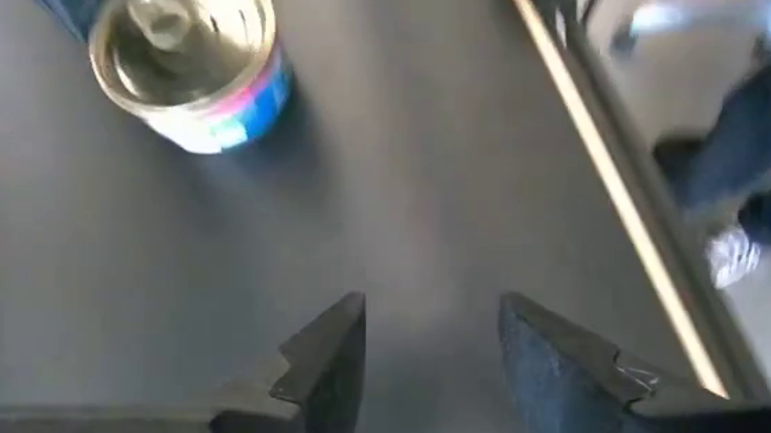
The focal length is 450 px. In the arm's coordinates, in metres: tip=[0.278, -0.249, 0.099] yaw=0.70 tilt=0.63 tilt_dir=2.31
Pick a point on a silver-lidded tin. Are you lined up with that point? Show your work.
Silver-lidded tin: pixel (188, 61)
Spot straight below the gripper: (421, 334)
Offset right in the image ~ -0.109 m
Offset up in the image ~ 0.125 m
Image right, in the arm's axes = (cos(yaw), sin(yaw)) = (cos(0.70), sin(0.70)) = (0.765, 0.644)
Image up, in the arm's axes = (-sin(yaw), cos(yaw)) = (-0.644, 0.765)
Move = offset right * image right + offset up * image up = -0.109 * (0.765, 0.644) + 0.125 * (-0.644, 0.765) = (-0.164, 0.025) m
Target = tip + move = (0.278, -0.249) + (-0.164, 0.025) = (0.114, -0.224) m
Distance to move = sqrt((-0.164)**2 + 0.025**2) = 0.166 m
Lined up (within 0.02 m)? 0.166 >= 0.02, so no
